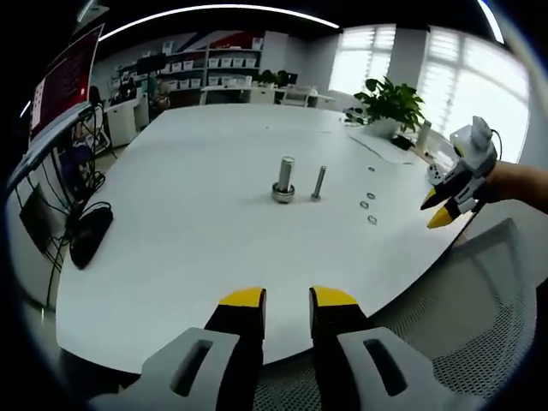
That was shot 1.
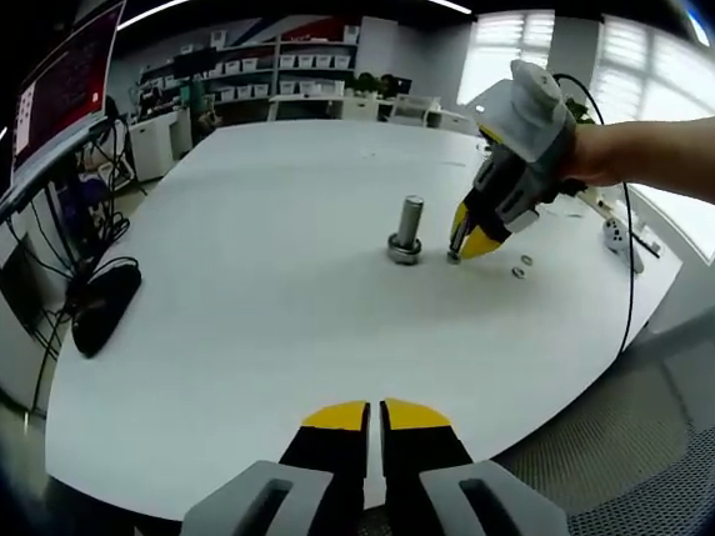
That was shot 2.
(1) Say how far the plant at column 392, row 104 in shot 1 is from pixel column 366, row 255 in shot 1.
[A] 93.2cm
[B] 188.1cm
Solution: A
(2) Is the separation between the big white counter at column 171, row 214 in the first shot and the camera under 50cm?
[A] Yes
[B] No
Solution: A
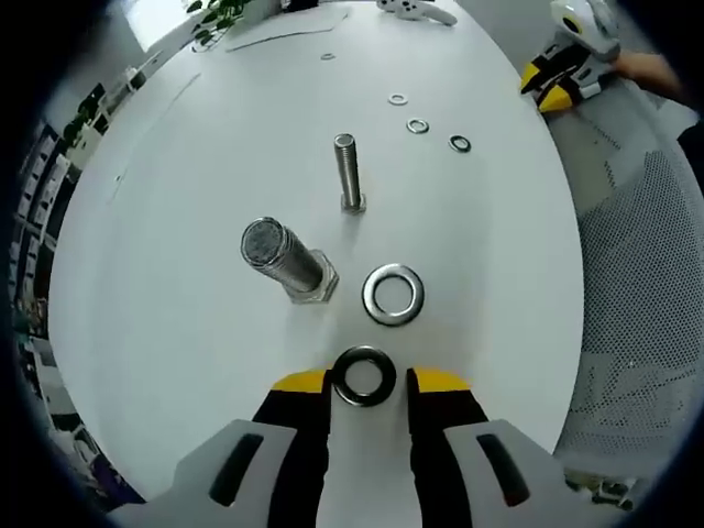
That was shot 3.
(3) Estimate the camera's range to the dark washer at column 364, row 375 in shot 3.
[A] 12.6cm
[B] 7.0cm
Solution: A
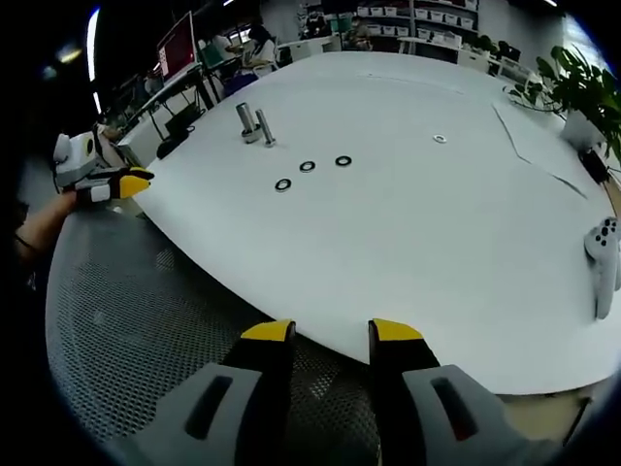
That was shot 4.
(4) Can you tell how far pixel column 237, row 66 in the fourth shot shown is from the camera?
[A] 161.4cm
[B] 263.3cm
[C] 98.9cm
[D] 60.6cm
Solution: A
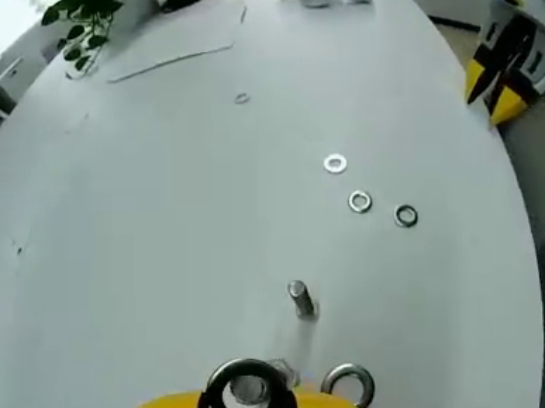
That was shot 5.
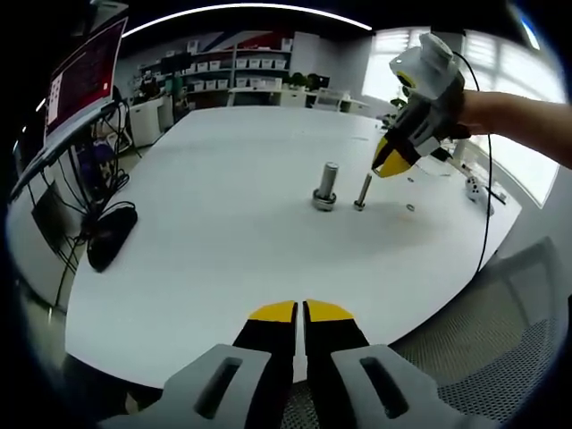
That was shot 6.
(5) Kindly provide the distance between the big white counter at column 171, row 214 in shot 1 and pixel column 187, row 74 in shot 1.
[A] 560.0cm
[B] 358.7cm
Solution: A
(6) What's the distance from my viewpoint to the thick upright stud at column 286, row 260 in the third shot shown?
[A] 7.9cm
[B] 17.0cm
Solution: A
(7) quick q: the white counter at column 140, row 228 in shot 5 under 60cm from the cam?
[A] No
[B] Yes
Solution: B
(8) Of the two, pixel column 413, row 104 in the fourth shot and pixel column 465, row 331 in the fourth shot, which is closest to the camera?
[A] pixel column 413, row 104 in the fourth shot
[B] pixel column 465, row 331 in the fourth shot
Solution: B
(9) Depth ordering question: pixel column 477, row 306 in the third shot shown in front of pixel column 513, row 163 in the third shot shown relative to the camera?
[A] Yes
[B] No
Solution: A
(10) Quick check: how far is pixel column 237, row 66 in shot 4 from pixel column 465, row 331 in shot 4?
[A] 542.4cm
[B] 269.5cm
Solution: B
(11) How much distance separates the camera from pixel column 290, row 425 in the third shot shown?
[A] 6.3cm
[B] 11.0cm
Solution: A
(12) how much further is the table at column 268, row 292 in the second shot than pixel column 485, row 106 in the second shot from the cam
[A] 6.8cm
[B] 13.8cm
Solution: A
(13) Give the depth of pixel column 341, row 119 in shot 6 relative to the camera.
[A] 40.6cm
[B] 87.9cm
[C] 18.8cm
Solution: B
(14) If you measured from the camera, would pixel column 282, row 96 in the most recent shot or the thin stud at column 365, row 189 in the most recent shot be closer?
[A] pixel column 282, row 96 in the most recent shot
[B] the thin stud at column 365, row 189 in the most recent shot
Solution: B
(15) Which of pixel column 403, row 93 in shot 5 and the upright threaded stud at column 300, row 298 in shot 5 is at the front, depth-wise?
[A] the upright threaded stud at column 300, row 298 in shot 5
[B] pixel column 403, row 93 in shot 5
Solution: A
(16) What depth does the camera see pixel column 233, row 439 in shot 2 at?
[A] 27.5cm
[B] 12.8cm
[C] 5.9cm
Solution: B
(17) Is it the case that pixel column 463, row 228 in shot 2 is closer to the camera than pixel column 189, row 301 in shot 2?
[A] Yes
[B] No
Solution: B
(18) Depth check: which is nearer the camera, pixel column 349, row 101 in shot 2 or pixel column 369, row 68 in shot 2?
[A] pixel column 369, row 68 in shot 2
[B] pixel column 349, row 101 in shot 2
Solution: B
